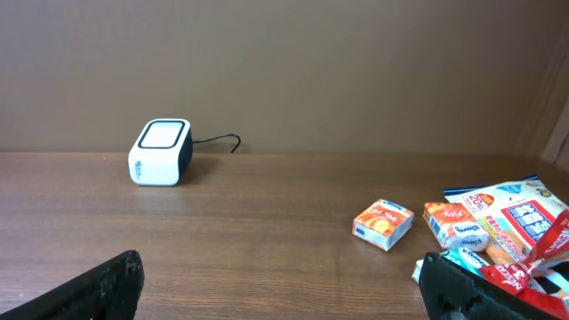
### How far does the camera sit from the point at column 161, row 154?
~49.4 centimeters

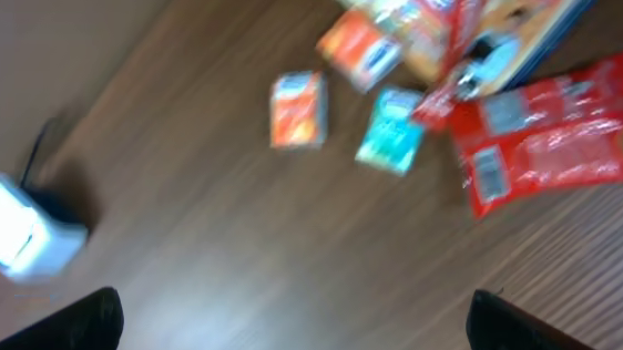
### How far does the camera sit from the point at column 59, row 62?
~44.4 centimeters

